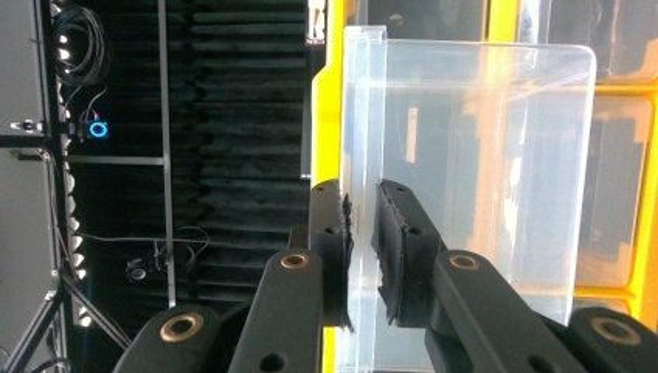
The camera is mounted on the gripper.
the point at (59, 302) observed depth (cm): 126
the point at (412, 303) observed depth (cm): 8
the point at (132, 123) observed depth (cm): 208
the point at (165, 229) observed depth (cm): 216
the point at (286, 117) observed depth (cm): 205
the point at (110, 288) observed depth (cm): 218
